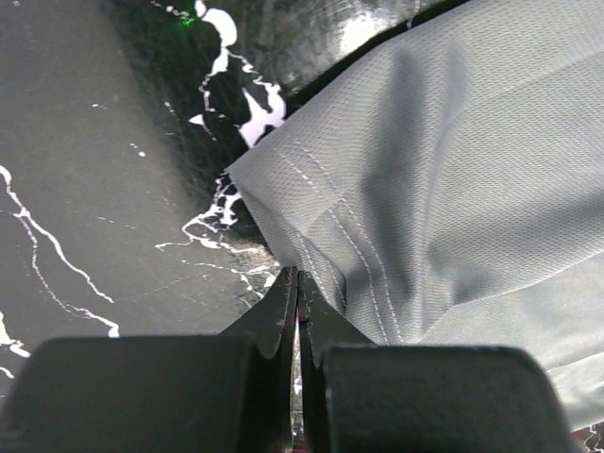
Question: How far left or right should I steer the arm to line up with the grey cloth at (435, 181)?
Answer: 5.1 centimeters to the right

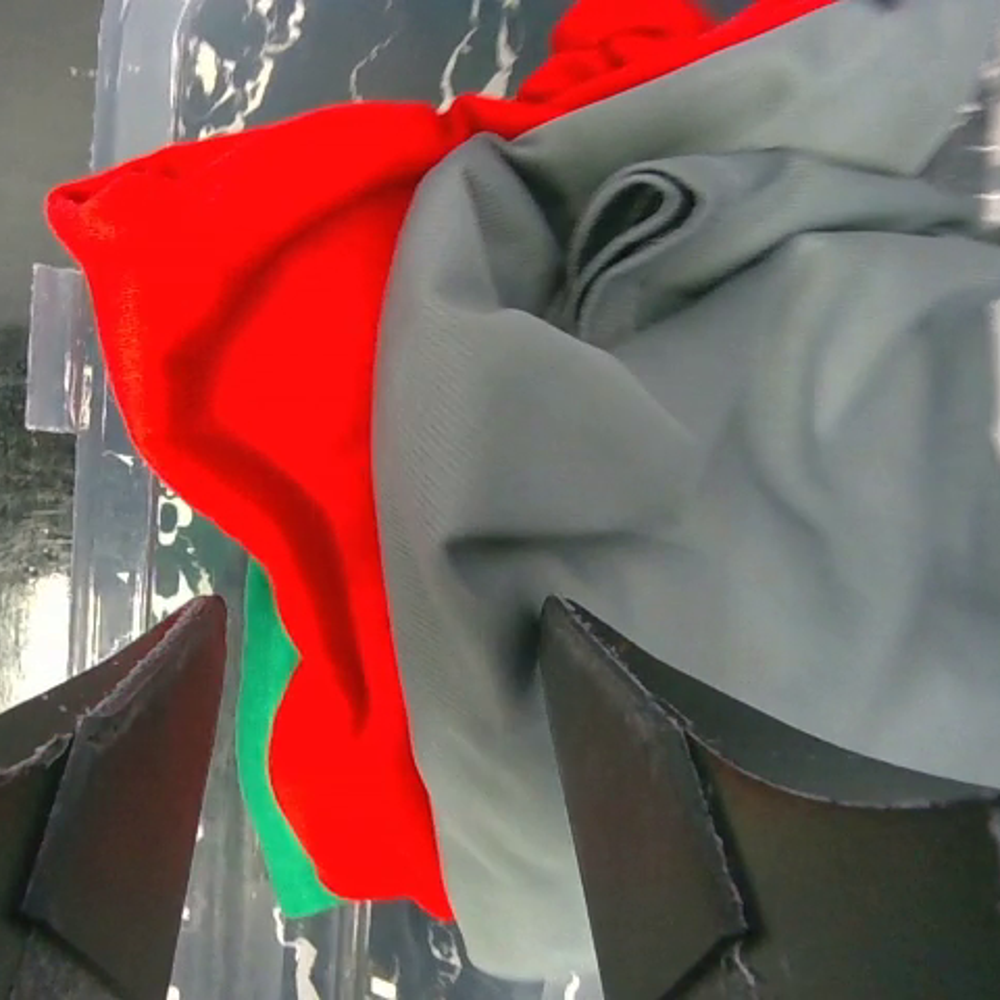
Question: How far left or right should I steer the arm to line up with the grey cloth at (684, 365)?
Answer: 6.4 centimeters to the right

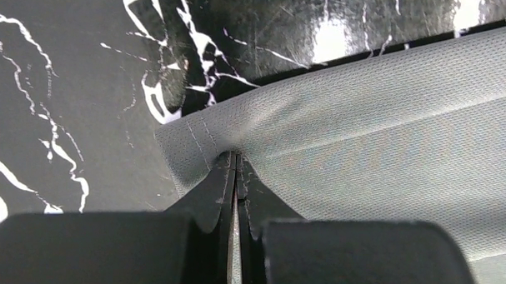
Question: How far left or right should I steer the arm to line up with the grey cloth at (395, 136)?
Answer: 7.2 centimeters to the right

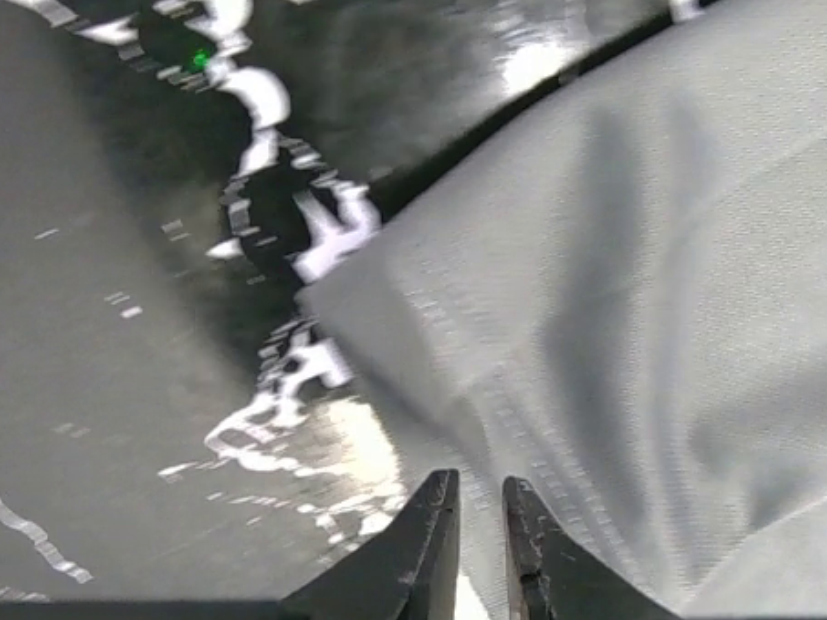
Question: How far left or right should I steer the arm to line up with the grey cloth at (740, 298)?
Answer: 5.9 centimeters to the right

